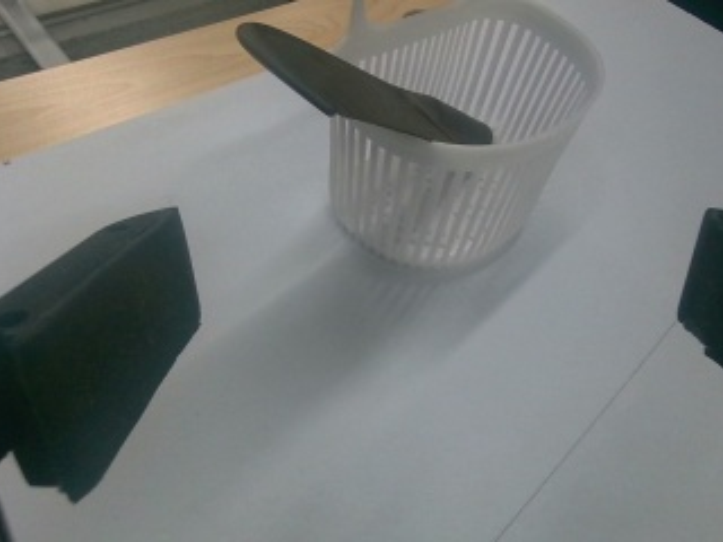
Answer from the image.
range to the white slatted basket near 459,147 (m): 0.180
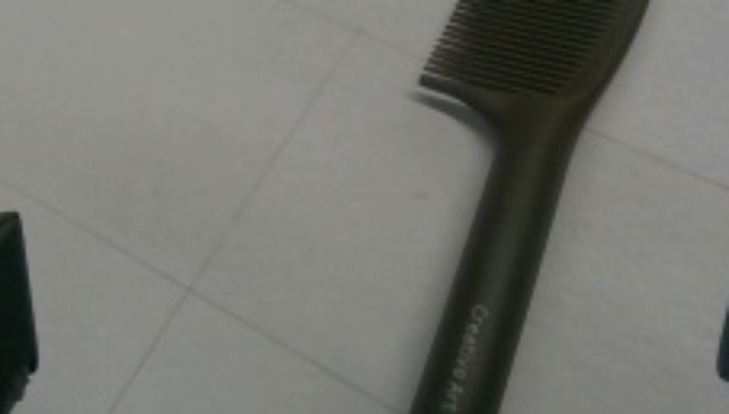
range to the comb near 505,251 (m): 0.172
